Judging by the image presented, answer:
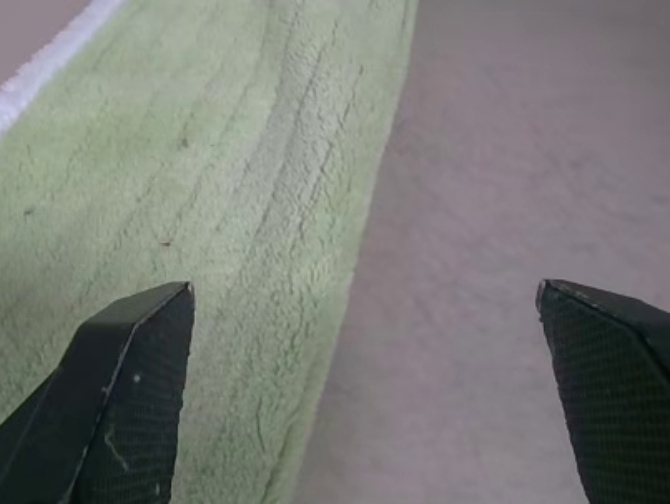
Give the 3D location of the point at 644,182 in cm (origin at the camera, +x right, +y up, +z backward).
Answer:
(11.5, 2.6, -24.8)

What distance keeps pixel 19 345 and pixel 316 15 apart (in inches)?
6.00

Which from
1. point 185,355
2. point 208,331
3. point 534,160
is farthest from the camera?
point 534,160

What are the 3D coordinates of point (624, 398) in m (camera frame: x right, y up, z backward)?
(0.035, -0.018, -0.080)

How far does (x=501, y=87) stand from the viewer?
261 mm

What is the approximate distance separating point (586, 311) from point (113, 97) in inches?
6.41

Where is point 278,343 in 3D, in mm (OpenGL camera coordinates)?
(-14, -23, -166)

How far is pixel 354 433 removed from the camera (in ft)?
0.54

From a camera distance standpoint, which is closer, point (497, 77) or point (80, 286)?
point (80, 286)

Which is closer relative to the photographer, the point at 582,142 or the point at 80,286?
the point at 80,286

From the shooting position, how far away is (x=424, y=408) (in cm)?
17.5

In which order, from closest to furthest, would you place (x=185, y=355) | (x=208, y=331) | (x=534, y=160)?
(x=185, y=355), (x=208, y=331), (x=534, y=160)

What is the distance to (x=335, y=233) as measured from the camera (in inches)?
7.44

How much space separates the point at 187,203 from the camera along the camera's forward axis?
18.5 cm

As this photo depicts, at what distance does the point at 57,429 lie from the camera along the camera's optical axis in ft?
0.21

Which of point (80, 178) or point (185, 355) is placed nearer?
point (185, 355)

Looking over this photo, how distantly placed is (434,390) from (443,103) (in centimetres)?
11.5

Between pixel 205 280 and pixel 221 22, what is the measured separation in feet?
0.36

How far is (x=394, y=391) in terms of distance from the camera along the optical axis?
0.18 metres

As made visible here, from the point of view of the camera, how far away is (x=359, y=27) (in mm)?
241

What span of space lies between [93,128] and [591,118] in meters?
0.19

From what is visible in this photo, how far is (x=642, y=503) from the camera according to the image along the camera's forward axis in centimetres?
7.6

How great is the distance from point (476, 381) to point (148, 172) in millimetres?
110
